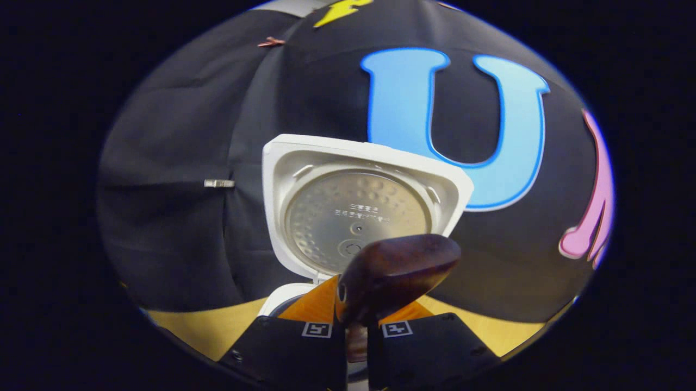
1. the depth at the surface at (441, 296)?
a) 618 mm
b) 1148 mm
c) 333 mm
c)
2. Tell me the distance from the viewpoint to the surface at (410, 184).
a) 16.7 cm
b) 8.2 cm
a)
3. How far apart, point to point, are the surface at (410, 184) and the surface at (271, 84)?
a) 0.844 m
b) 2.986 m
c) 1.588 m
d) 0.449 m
d)
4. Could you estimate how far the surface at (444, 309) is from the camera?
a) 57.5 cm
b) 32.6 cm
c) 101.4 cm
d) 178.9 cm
b)
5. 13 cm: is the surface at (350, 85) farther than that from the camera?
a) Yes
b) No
a)
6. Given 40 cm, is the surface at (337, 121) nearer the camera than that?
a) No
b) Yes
b)
